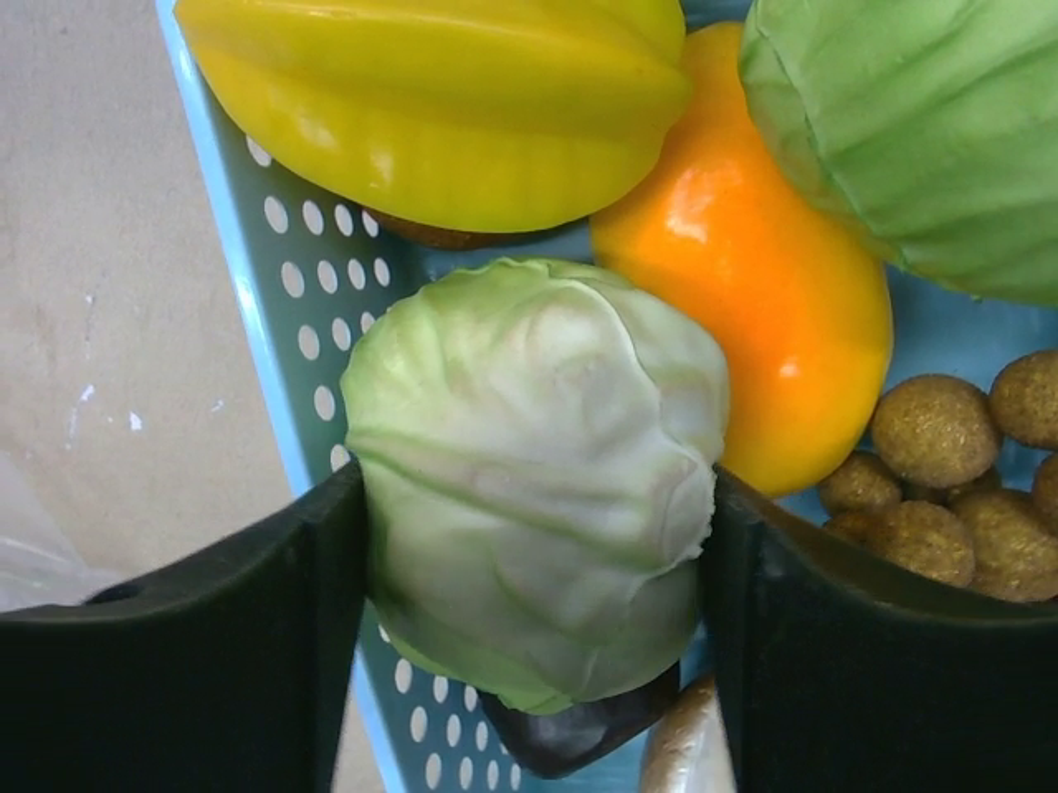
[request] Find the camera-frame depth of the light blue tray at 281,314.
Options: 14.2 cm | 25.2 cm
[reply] 14.2 cm
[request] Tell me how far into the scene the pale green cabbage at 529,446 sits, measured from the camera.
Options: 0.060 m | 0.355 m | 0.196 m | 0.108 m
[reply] 0.108 m
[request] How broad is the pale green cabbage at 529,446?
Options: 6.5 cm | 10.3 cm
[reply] 6.5 cm
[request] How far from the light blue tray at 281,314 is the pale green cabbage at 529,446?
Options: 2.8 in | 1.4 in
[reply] 2.8 in
